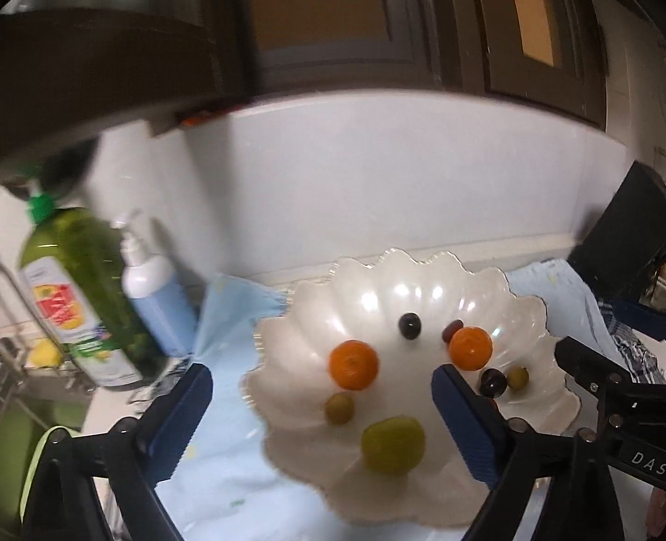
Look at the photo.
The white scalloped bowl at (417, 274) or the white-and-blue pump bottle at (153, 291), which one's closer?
The white-and-blue pump bottle.
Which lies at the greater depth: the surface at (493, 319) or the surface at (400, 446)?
The surface at (493, 319).
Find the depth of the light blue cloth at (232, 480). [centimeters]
17.6 centimetres.
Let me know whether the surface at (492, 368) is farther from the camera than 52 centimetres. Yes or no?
No.
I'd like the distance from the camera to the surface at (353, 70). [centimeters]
33.3 centimetres.
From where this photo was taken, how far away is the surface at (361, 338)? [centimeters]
29.5 centimetres.
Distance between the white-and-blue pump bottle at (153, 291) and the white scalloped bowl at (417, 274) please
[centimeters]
28.5 centimetres.
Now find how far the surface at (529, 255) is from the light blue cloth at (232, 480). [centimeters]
46.4 centimetres.
